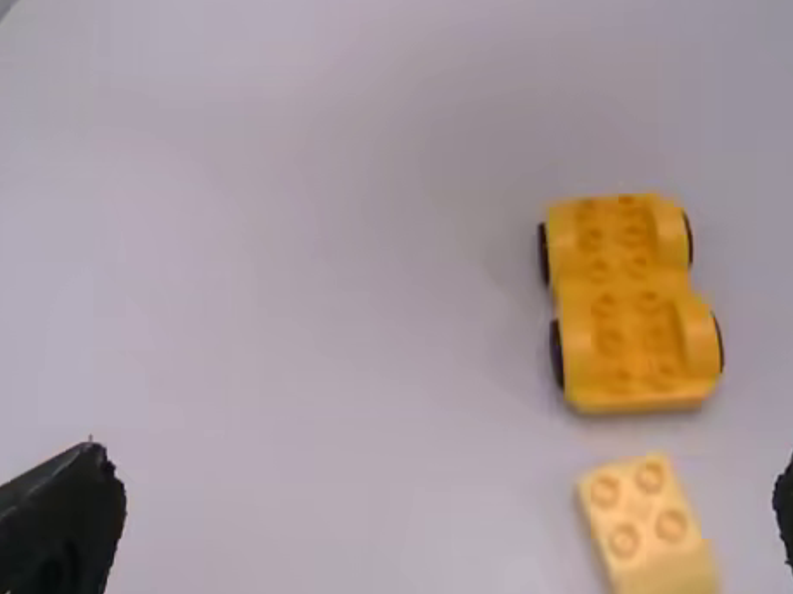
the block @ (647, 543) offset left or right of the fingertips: right: 6.4 centimetres
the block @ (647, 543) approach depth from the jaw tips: 7.7 centimetres
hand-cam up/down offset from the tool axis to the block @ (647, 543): down: 10.5 centimetres
